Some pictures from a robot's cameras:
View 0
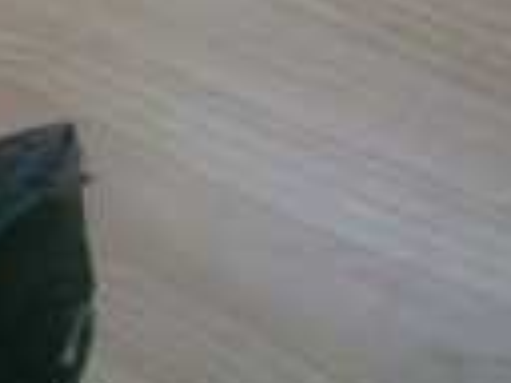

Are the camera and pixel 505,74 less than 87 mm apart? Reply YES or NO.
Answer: NO
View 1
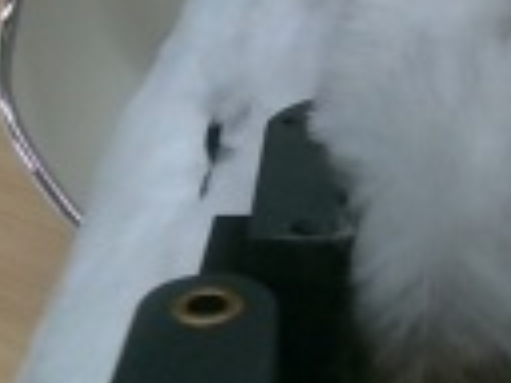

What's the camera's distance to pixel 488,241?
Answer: around 77 mm
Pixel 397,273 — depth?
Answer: around 79 mm
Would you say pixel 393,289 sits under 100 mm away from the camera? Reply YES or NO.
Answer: YES
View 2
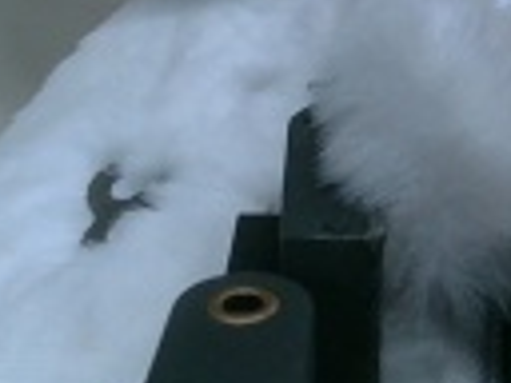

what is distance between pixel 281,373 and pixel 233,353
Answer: around 5 mm
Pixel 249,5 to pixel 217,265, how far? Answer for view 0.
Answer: around 58 mm
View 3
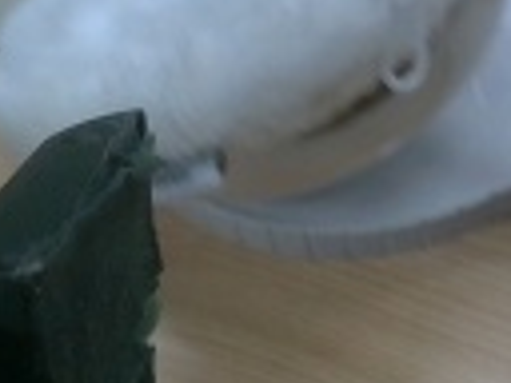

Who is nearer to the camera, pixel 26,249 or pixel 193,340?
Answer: pixel 26,249
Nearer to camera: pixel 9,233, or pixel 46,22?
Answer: pixel 9,233
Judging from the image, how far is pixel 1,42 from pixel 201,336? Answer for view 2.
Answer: around 139 mm
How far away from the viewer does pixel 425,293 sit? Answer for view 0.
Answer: around 142 mm
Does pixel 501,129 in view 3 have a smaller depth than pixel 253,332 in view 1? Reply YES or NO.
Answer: NO
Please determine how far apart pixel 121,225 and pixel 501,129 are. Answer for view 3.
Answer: around 166 mm
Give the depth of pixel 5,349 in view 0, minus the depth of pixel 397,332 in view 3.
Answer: -148 mm
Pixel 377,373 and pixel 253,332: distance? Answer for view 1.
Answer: around 19 mm
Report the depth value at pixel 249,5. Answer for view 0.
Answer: around 179 mm
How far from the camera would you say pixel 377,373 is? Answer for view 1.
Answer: around 82 mm
